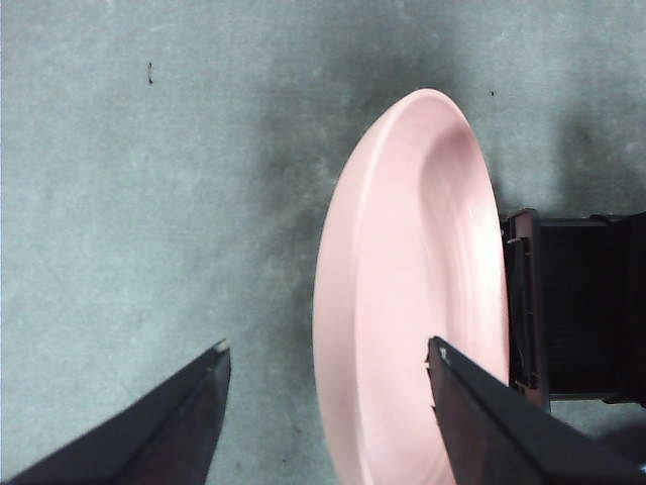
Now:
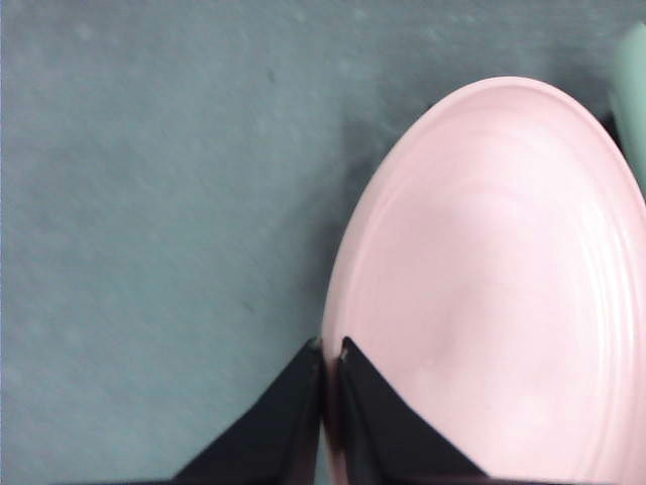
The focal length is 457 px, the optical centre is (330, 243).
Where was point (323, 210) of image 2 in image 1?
[228, 310]
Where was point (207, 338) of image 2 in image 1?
out of view
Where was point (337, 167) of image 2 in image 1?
[251, 241]
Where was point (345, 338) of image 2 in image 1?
on the gripper
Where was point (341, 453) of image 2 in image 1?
on the gripper
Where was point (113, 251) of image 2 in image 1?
out of view
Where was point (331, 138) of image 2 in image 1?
[244, 194]
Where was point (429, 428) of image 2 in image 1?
on the gripper
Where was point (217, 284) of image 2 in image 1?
[76, 422]
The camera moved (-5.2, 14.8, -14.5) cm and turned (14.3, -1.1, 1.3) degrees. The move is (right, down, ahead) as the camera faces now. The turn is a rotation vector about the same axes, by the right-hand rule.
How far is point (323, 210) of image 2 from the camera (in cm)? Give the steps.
Same point in image 1: (228, 310)
Lens distortion: small
Without the rotation = (228, 310) rotated by (-14.3, 1.1, -1.3) degrees = (233, 435)
Parallax in y = 435 − 210 = 225 px
Pixels from centre = 435 − 243 = 192 px
Depth = (focal length × move down − pixels from centre × move ahead) / parallax = (457 × 14.8 − 192 × (-14.5)) / 225 = (6763.6 − (-2784)) / 225 = 9547.6 / 225 = 42.4 cm
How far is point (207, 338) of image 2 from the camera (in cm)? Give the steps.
Same point in image 1: out of view, so can't triangulate
Depth by eye ≈ 38.3 cm
